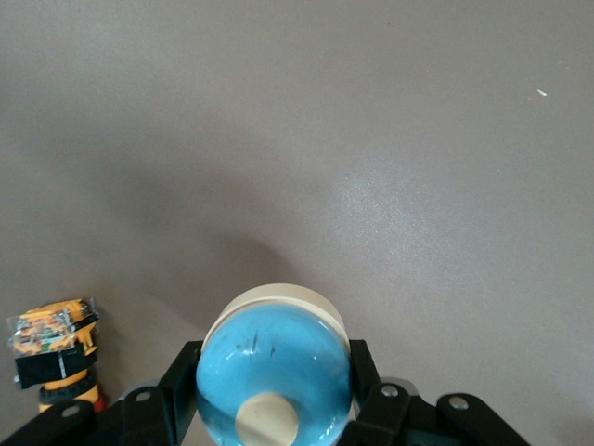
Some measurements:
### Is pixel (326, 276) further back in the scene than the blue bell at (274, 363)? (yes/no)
yes

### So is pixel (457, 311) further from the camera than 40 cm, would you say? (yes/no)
no

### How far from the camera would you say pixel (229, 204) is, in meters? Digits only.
0.221

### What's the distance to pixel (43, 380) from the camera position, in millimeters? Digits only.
198

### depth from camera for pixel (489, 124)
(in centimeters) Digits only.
22.0

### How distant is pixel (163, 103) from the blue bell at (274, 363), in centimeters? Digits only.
16.9

